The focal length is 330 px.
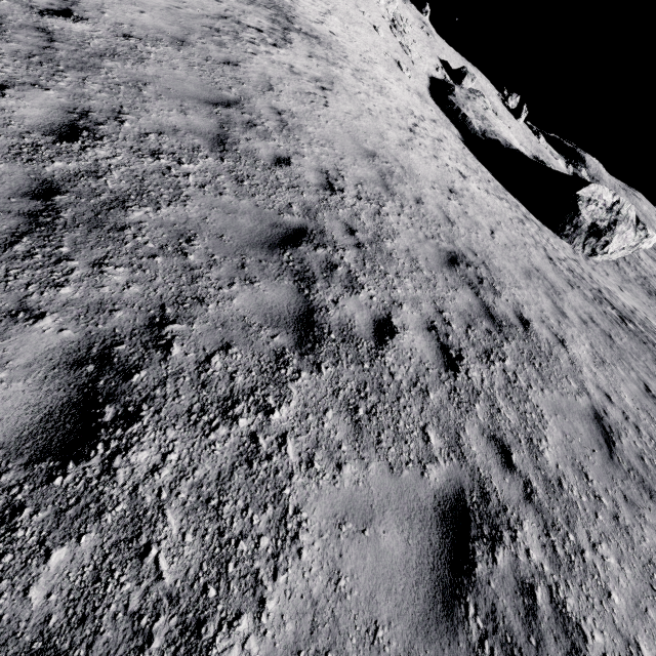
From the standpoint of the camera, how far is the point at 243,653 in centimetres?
183

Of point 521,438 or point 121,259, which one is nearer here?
point 121,259

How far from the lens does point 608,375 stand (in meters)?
7.15

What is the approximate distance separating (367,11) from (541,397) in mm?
38132

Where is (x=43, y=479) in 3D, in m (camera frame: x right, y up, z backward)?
(-1.69, -0.90, -1.95)

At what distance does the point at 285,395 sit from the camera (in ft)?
9.96

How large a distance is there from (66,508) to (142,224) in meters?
2.94

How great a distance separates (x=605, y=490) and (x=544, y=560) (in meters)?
1.92

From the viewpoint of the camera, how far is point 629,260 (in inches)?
1673

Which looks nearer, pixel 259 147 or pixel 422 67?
pixel 259 147

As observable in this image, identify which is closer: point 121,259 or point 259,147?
point 121,259

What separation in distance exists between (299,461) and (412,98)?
1095 inches

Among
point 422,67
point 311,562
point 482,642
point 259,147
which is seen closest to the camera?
point 311,562

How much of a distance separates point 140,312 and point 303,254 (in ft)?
7.72

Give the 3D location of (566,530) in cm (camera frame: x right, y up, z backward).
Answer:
(252, -214, -347)

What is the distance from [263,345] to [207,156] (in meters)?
3.79

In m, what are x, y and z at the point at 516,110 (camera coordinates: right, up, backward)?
(37.95, 43.95, -66.19)

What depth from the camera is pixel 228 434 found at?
258 cm

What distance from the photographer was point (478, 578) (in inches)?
106

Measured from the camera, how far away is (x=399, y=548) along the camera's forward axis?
2580 mm

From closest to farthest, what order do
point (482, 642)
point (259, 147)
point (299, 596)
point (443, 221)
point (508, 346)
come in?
point (299, 596), point (482, 642), point (508, 346), point (259, 147), point (443, 221)

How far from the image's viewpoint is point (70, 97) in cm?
466

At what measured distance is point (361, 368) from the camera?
369 centimetres
